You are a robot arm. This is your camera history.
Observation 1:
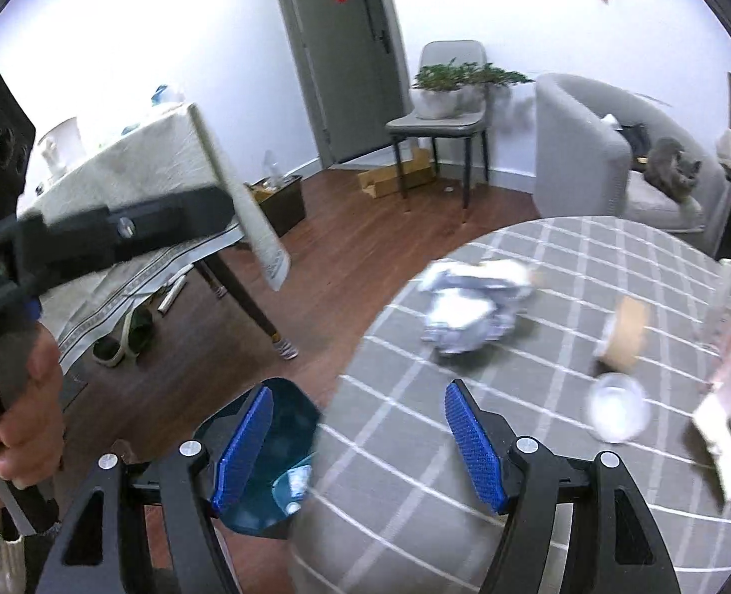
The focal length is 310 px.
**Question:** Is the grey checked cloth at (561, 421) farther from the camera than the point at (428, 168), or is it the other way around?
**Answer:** the point at (428, 168)

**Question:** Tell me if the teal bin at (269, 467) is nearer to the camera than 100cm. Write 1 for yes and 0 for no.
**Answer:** 1

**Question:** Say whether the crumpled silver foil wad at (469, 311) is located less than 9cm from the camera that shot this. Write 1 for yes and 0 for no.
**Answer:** 0

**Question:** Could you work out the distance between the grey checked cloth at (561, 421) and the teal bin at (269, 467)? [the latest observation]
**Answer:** 64cm

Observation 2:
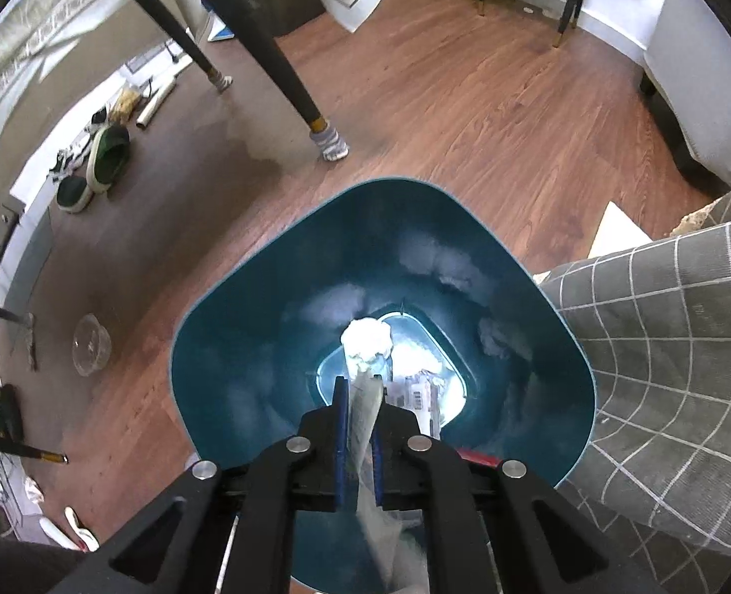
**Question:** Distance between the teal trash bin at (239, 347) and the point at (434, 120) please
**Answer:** 57cm

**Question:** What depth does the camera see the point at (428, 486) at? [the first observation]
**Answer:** 12cm

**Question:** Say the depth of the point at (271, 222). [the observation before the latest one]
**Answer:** 142cm

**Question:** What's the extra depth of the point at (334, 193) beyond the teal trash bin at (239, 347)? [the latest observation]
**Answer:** 28cm

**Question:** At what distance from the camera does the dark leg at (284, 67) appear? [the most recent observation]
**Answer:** 34cm

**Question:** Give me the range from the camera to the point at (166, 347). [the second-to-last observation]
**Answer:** 103cm

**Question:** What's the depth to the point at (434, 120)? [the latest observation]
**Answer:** 55cm

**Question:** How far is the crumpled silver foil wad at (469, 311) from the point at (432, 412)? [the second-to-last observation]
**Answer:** 6cm

